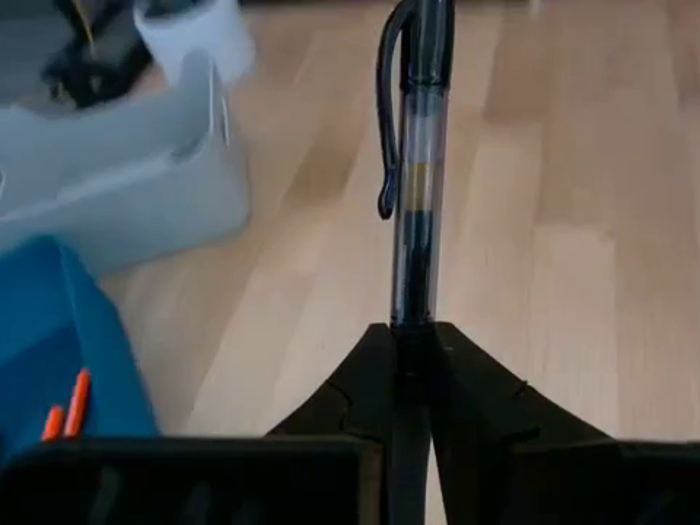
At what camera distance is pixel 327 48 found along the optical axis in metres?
0.485

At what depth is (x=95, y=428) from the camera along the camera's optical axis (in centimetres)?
29.1

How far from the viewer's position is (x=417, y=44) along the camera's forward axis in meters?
0.083

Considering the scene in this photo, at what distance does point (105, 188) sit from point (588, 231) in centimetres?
30.6

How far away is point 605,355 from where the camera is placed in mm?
249

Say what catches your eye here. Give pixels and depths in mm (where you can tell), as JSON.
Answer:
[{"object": "black pen", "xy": [414, 161], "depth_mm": 86}, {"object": "clip", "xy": [387, 123]}]

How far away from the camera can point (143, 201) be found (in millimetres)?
314

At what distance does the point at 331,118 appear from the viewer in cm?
41.7

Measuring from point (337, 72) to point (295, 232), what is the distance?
0.195 meters

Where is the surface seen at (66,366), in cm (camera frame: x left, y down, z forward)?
(19.3, 7.1, 32.5)

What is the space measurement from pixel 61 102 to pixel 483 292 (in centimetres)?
51.3

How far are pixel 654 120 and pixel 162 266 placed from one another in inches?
14.91

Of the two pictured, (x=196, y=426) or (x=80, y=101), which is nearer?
(x=196, y=426)

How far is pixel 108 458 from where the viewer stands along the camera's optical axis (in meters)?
0.034

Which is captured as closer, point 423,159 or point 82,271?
point 423,159

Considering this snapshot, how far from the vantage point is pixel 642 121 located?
1.106 feet

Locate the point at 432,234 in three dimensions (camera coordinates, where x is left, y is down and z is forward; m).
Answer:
(-0.016, -0.005, 0.090)

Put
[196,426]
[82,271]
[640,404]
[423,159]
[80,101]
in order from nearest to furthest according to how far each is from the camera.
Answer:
[423,159], [640,404], [196,426], [82,271], [80,101]
